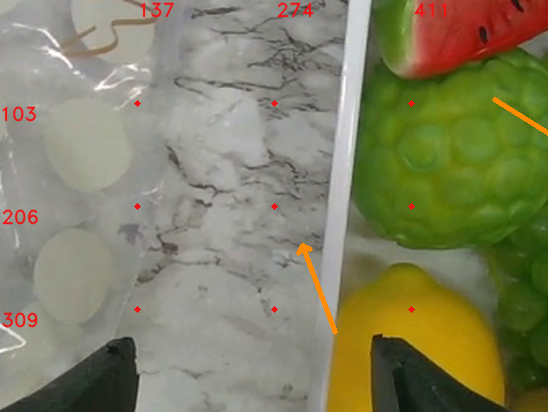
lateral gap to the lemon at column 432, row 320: Right: 5.6 centimetres.
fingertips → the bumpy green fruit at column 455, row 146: 8.4 centimetres.
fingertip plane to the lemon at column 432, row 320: 4.1 centimetres.
